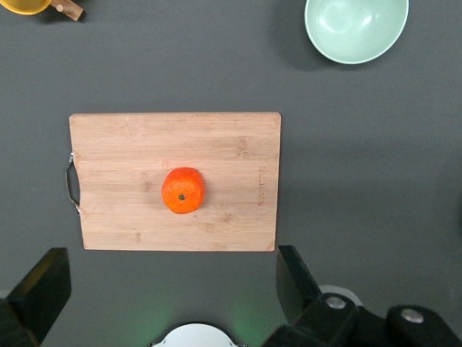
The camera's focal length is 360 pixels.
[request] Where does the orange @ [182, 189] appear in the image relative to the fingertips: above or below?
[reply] The orange @ [182, 189] appears above the fingertips in the image.
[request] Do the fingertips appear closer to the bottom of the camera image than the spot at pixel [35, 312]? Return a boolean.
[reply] False.
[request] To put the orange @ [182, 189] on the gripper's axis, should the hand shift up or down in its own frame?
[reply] Go down.
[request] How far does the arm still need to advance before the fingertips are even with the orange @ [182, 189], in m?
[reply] About 0.355 meters, forward only.
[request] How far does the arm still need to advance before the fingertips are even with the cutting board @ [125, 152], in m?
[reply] About 0.407 meters, forward only.
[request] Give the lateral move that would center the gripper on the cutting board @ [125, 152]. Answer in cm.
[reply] Looks like 10.4 centimeters left.
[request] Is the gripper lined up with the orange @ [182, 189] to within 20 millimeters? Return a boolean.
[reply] False
